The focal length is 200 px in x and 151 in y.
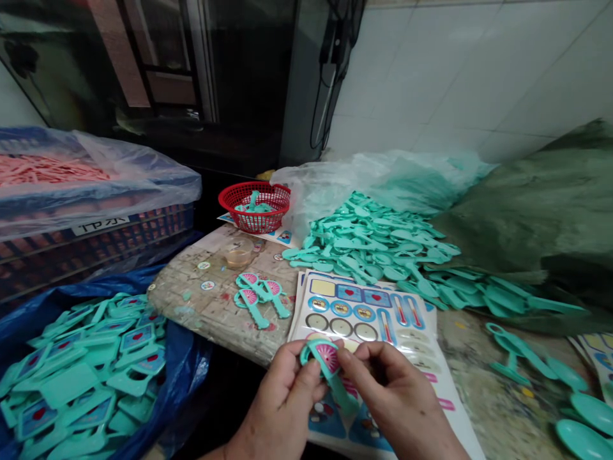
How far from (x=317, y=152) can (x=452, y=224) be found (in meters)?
0.793

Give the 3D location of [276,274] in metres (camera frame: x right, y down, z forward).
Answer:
(-0.068, 0.128, 0.425)

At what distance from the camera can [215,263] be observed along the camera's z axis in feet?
1.371

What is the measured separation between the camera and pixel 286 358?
7.76 inches

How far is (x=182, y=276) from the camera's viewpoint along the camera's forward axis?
37.1 cm

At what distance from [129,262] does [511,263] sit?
0.923m

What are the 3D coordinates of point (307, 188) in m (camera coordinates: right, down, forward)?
(-0.001, -0.122, 0.458)

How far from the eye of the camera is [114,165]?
57.4cm

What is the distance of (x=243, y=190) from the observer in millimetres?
528

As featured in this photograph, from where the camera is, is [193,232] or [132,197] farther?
[193,232]

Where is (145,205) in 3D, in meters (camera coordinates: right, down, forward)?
(-0.398, -0.082, 0.445)

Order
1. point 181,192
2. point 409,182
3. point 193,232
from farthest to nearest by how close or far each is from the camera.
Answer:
point 193,232 > point 409,182 > point 181,192

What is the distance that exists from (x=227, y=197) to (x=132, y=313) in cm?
39.7

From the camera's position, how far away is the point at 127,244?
1.840ft

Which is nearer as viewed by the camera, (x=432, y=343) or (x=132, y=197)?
(x=432, y=343)

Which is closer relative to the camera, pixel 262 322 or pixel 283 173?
pixel 262 322

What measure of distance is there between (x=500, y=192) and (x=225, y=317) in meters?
0.764

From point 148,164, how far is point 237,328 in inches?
27.61

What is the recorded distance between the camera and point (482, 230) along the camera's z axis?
0.501 meters

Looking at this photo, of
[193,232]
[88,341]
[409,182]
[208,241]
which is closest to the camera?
[88,341]

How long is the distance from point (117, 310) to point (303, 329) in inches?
15.28

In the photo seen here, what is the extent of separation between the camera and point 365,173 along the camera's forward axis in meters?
0.479

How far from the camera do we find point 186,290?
1.132 feet
